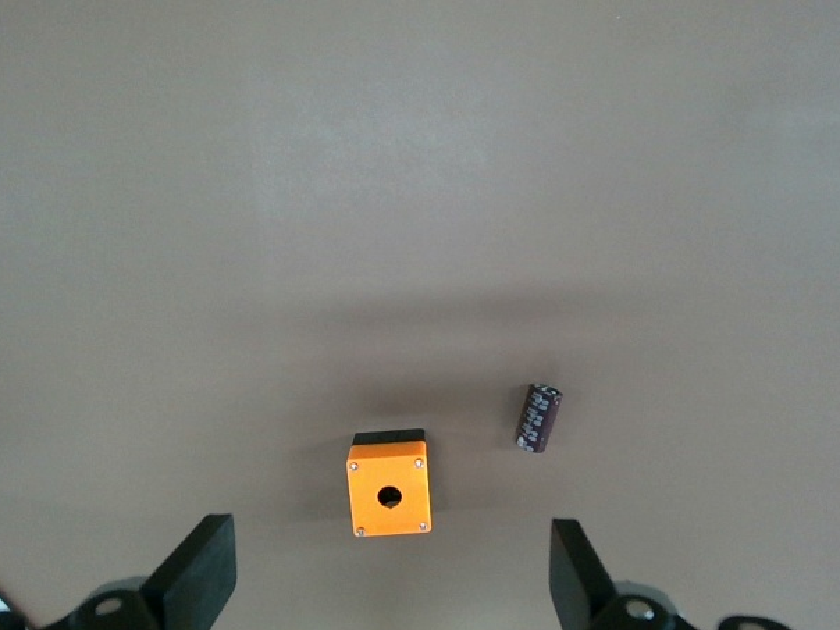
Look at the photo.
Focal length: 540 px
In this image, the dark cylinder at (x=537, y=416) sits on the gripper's right.
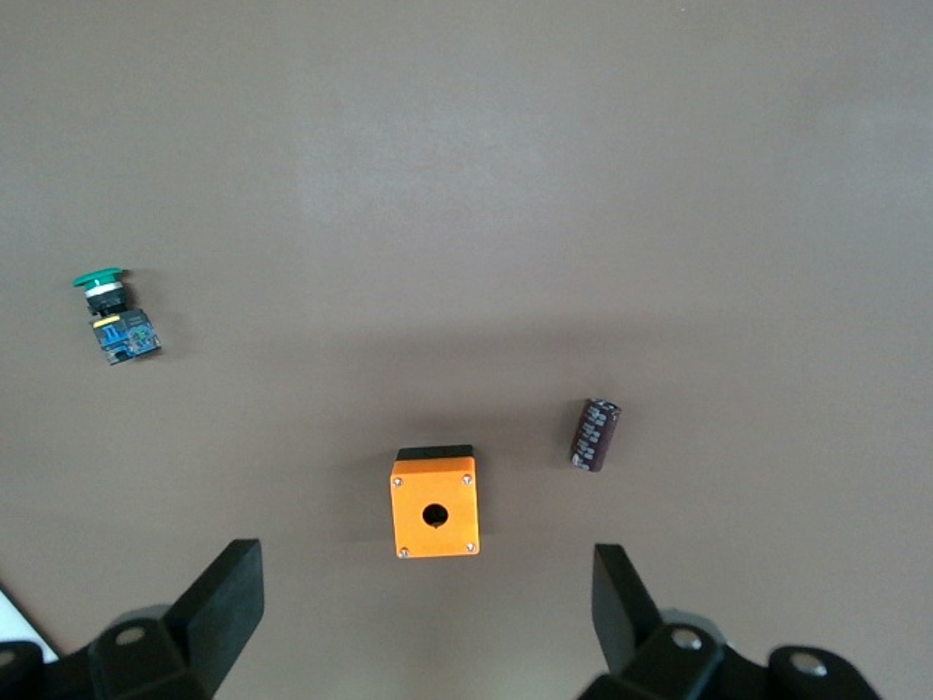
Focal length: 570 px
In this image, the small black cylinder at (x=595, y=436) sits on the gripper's right.
